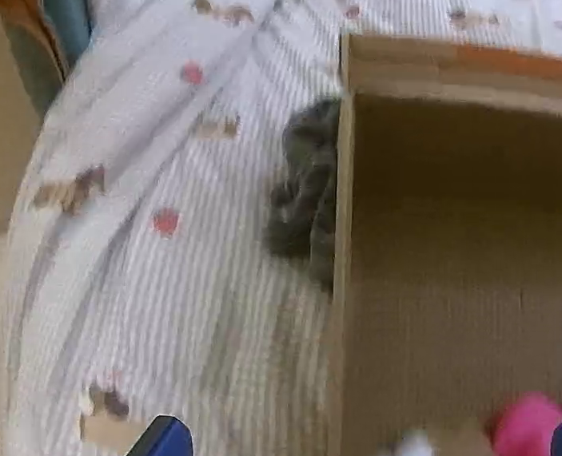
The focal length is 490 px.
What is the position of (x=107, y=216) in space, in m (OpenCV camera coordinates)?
(-0.137, -0.012, 0.373)

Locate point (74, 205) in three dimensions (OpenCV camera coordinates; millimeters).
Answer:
(-172, -22, 385)

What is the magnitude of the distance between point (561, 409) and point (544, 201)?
0.13 m

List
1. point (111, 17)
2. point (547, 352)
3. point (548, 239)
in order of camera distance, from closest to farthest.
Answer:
point (547, 352) → point (548, 239) → point (111, 17)

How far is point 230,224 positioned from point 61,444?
194mm

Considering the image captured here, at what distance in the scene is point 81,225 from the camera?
0.38 metres

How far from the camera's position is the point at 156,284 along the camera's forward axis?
330 millimetres

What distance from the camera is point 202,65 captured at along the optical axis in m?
0.48

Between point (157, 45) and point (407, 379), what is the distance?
40.4cm

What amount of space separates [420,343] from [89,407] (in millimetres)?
204

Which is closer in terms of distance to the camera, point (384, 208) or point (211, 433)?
point (211, 433)

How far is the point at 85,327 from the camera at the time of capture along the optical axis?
309mm

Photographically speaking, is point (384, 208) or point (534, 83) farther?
point (534, 83)

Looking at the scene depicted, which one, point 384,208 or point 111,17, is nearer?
point 384,208

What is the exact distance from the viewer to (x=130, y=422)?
0.27 m

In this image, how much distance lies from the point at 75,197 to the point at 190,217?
0.11 meters

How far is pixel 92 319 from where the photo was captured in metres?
0.31

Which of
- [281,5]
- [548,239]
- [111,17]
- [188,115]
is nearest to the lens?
[548,239]

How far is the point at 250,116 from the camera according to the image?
451mm

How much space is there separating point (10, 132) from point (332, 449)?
2.617 feet

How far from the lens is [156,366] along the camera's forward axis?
288mm

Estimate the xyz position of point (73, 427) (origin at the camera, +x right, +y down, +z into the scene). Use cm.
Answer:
(-13.1, 11.5, 26.4)

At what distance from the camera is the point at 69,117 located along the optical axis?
0.44 meters
